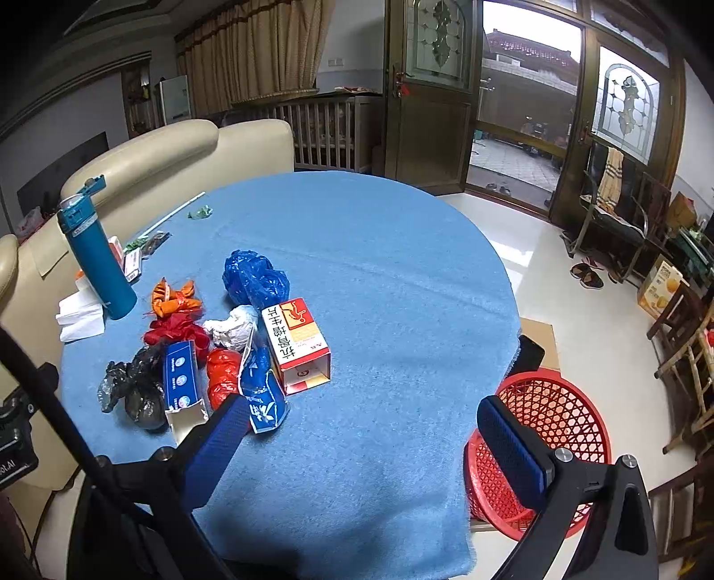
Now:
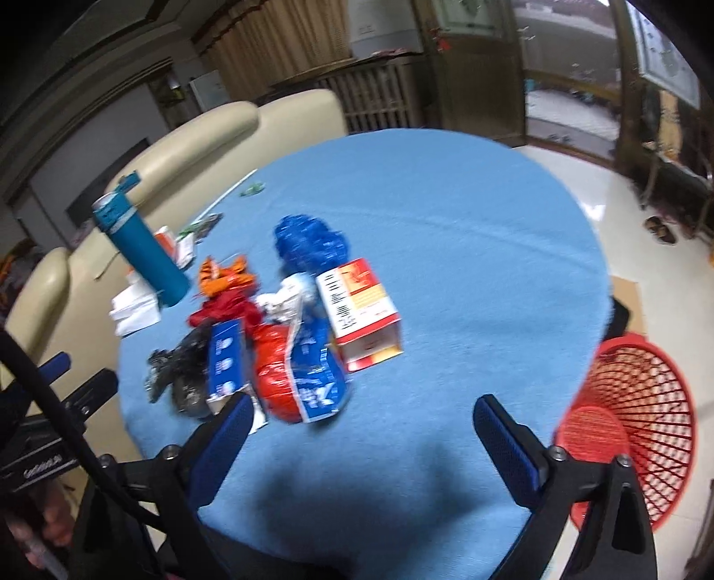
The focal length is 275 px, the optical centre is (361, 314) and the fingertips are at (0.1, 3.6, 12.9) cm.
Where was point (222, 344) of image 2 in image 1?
[177, 362]
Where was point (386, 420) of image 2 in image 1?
[318, 436]
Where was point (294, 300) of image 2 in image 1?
[240, 329]
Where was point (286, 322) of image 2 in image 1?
[230, 348]
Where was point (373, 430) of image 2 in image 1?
[307, 444]
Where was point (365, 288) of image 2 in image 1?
[303, 324]
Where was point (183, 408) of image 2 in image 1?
[137, 419]
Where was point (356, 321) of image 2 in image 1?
[295, 351]
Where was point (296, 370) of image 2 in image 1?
[244, 389]
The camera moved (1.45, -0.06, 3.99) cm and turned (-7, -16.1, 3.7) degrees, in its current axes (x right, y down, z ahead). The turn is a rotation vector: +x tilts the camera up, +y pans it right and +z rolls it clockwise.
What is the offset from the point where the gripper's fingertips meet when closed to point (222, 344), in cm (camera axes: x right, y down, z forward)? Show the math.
Match in image 1: (177, 362)
Lens distortion: too large to triangulate
Depth by eye ≈ 20.6 cm
Right of the camera ≈ -11.5 cm
Down from the camera ≈ 2.5 cm
Offset = (right, down, depth) - fingertips = (-11.5, 2.5, 20.6) - (0.1, 3.6, 12.9) = (-11.6, -1.1, 7.7) cm
Between the fingers? no
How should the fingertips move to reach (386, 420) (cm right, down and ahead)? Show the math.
Match in image 1: (318, 436)
Lens distortion: too large to triangulate
Depth by eye ≈ 19.2 cm
Right of the camera ≈ 1.9 cm
Down from the camera ≈ 7.9 cm
Offset = (right, down, depth) - fingertips = (1.9, 7.9, 19.2) - (0.1, 3.6, 12.9) = (1.8, 4.3, 6.3) cm
Between the fingers? no
